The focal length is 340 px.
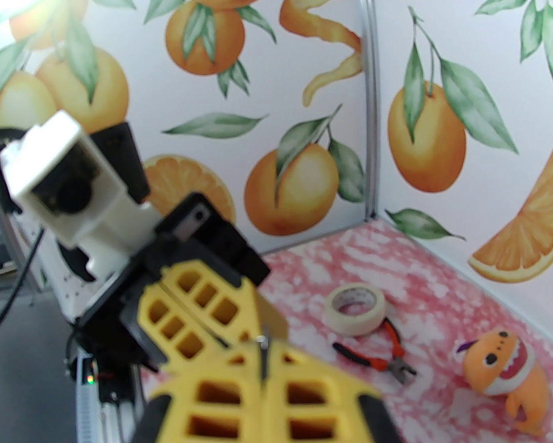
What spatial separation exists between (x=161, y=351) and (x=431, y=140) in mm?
765

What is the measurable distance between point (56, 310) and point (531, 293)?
1.072m

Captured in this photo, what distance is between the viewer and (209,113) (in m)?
0.730

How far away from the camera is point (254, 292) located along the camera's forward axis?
130 mm

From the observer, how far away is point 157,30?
0.602m

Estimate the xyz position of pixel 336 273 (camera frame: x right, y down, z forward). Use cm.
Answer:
(13.7, 11.9, 75.5)

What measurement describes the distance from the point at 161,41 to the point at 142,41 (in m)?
0.042

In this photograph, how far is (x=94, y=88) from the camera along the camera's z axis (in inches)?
23.80

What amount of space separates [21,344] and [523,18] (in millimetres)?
1223

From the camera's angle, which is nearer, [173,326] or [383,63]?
[173,326]

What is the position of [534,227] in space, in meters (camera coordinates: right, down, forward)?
(0.498, 0.025, 0.495)

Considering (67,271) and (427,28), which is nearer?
(67,271)

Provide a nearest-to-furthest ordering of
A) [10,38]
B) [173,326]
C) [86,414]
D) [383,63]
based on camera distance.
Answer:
[173,326]
[86,414]
[10,38]
[383,63]

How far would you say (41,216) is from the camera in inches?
4.23

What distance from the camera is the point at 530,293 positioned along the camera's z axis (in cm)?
52.0

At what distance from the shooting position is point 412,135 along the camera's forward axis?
2.539 feet

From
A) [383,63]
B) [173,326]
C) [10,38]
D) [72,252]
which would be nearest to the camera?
[173,326]

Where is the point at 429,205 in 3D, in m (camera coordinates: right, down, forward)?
(0.386, -0.035, 0.781)

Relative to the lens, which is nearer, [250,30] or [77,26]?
[77,26]

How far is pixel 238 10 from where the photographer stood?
64.6 centimetres

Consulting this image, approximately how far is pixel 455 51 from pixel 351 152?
1.411 ft

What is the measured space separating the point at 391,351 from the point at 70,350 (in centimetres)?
62.7

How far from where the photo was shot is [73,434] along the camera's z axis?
1.256ft
